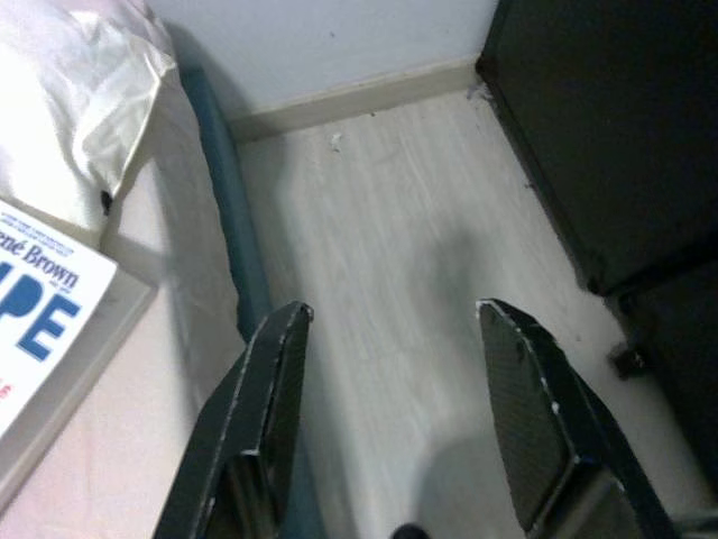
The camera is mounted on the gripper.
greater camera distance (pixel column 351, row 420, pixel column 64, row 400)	Pixel column 351, row 420.
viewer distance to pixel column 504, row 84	30.8 inches.
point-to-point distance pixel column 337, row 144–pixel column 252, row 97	6.9 inches.
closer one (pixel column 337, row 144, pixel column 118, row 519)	Pixel column 118, row 519.
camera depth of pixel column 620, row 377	27.8 inches.
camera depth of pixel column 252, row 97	31.2 inches.
